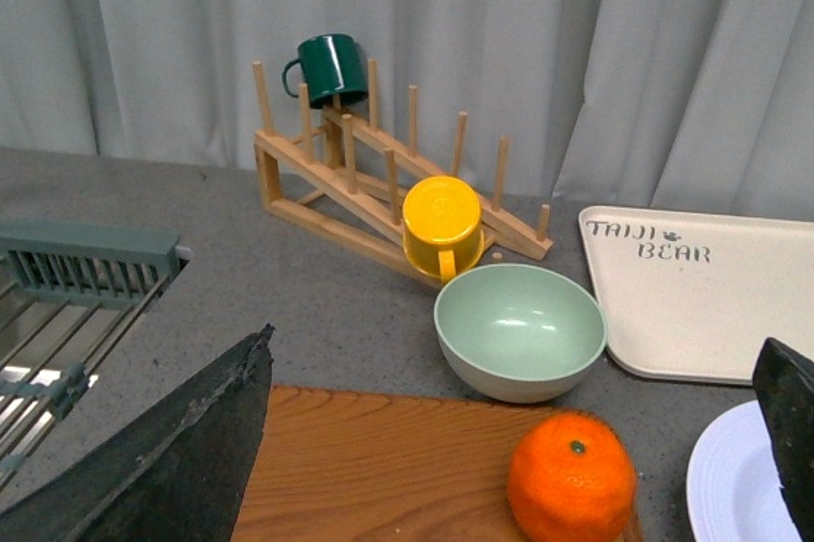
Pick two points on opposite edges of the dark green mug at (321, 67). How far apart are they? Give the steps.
Actual span ≈ 7.1 cm
Edge pixels: (316, 37), (327, 101)
Span in the image = √((327 − 316)² + (101 − 37)²) = 65 px
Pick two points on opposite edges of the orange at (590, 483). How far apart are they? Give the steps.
Actual span ≈ 7.4 cm
Edge pixels: (507, 483), (636, 483)
Span in the image = 636 − 507 = 129 px
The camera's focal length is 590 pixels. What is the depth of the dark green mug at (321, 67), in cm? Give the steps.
Distance from the camera = focal length × actual span ÷ span in the image = 590 × 7.1 ÷ 65 = 64.4 cm
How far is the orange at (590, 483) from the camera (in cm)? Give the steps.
Distance from the camera = focal length × actual span ÷ span in the image = 590 × 7.4 ÷ 129 = 33.8 cm
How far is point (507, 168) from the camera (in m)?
0.736
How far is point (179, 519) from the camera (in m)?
0.072
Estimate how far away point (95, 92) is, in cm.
76.0
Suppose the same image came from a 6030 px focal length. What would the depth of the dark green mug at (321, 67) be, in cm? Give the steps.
Distance from the camera = focal length × actual span ÷ span in the image = 6030 × 7.1 ÷ 65 = 658.7 cm
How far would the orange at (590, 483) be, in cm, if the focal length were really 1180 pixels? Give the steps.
Distance from the camera = focal length × actual span ÷ span in the image = 1180 × 7.4 ÷ 129 = 67.7 cm
